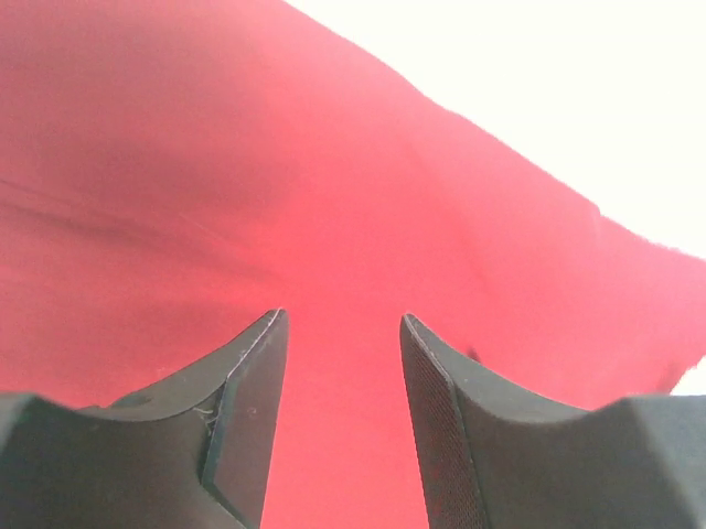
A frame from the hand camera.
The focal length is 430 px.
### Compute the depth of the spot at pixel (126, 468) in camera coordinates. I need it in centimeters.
4.9 centimeters

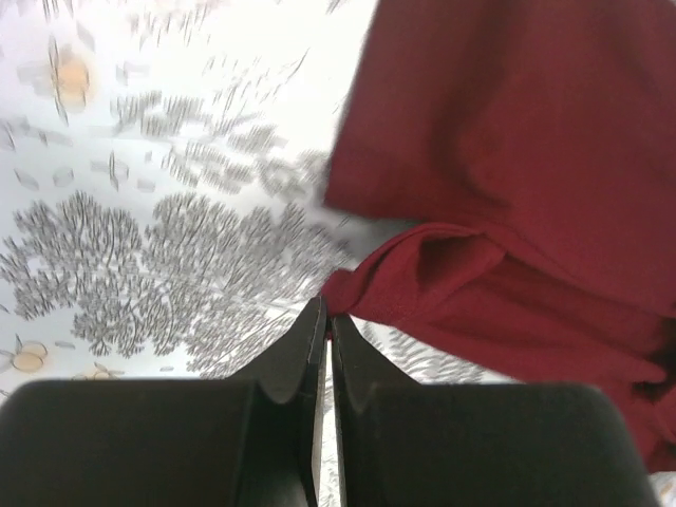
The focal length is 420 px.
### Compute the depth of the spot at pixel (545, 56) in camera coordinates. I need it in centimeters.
20.4 centimeters

